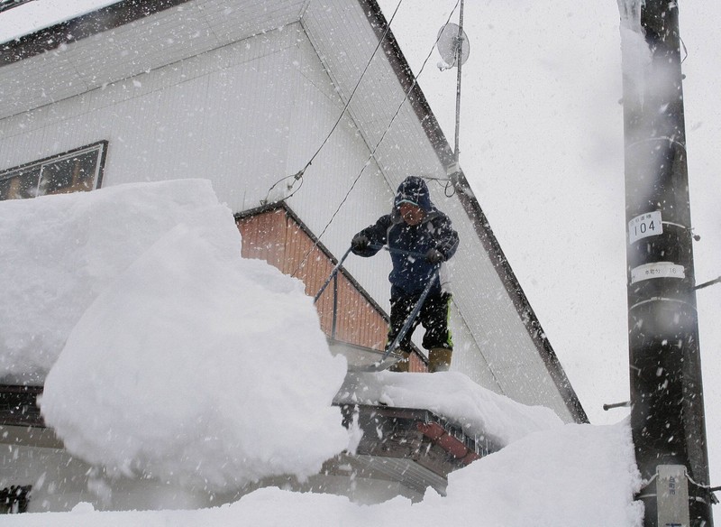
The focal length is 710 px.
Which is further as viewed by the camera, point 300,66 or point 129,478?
point 300,66

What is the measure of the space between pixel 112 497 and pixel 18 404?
0.71 metres

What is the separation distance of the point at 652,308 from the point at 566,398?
33.7 feet

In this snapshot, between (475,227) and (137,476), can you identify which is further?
(475,227)

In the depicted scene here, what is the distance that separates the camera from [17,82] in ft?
28.0

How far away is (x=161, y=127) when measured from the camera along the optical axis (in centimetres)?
790

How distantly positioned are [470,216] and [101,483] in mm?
6474

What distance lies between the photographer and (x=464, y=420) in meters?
3.88

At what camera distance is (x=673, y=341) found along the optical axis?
9.20ft

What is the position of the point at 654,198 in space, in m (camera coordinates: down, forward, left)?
(-0.28, 3.02, -1.25)

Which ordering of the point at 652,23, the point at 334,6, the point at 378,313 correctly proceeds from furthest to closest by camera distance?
the point at 378,313 → the point at 334,6 → the point at 652,23

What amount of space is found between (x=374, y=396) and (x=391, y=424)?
37 cm

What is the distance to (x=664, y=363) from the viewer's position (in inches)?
109

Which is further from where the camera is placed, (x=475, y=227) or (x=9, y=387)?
(x=475, y=227)

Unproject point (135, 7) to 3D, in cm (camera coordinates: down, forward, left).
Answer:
(-268, 747, 236)

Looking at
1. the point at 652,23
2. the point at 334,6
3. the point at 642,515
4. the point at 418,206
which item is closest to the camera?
the point at 642,515

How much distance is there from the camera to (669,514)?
2645 mm

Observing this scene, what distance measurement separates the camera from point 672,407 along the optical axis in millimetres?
2723

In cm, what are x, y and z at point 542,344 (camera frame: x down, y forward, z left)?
(128, 1129, -288)

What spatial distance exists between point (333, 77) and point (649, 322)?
18.9 ft

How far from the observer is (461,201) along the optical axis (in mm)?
9141

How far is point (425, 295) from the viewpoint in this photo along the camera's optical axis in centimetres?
473

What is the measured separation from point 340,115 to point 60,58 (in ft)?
10.7
